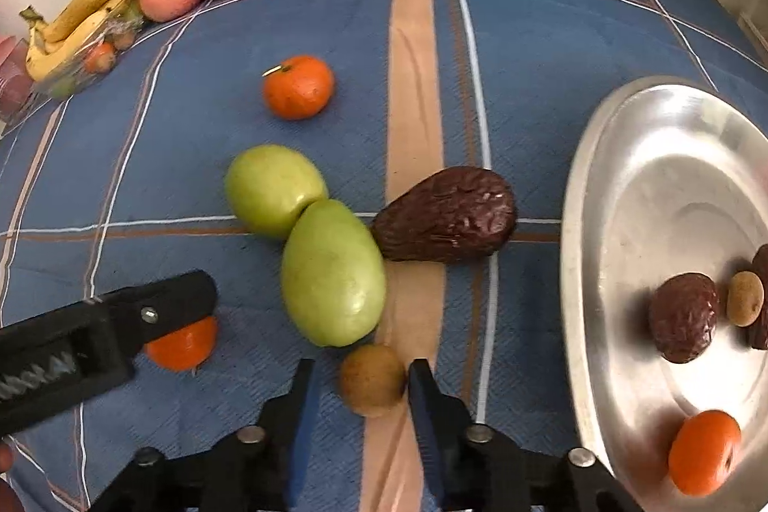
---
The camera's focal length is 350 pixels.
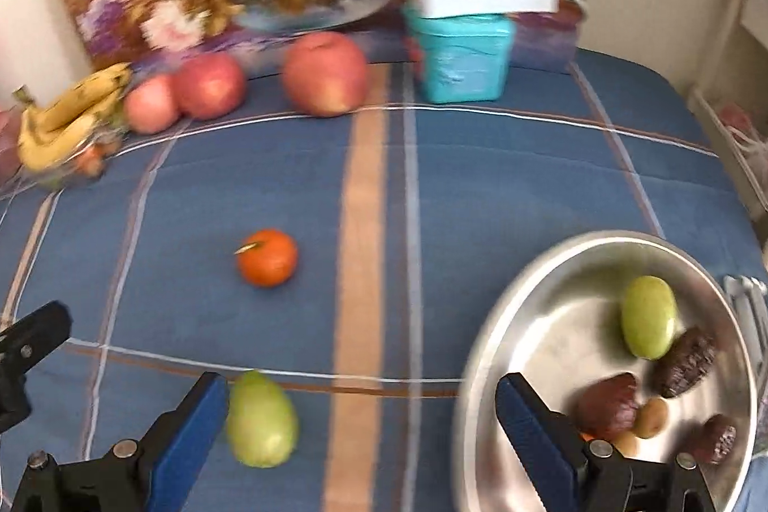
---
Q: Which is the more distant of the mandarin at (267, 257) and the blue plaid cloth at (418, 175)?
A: the blue plaid cloth
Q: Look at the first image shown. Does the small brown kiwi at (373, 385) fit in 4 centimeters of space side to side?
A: yes
